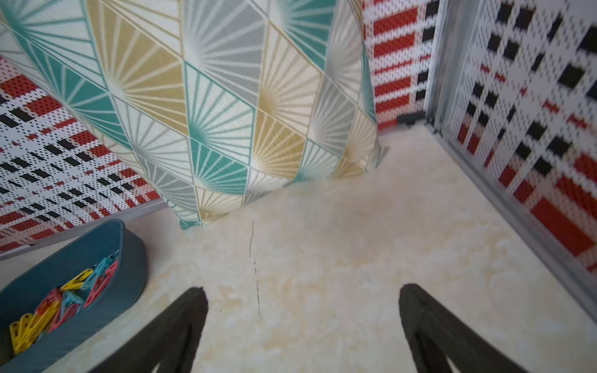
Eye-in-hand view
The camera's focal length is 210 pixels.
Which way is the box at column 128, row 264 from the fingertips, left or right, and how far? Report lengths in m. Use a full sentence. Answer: The side-to-side move that centers the gripper on the box at column 128, row 264 is 0.28 metres to the left.
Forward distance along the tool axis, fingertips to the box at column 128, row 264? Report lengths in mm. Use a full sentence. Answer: Only counting the approach direction, the box at column 128, row 264 is forward of the fingertip plane by 189 millimetres.
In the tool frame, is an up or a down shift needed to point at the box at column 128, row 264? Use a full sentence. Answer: In the gripper frame, pointing straight at the box at column 128, row 264 requires the gripper to move down.
